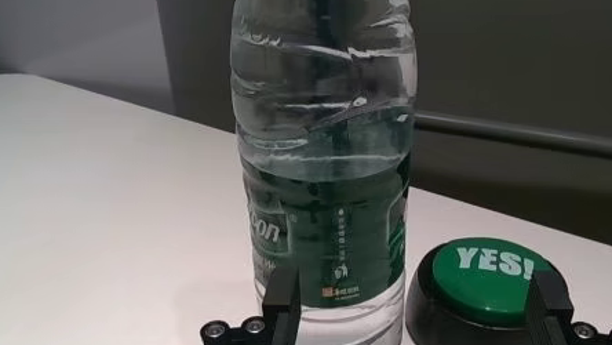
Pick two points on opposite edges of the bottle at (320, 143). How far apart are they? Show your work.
True span ≈ 5.6 cm
Opposite edges: (237, 143), (411, 143)
Span in the image = 411 - 237 = 174 px
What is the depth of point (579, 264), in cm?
32.3
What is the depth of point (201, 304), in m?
0.28
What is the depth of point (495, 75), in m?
0.72
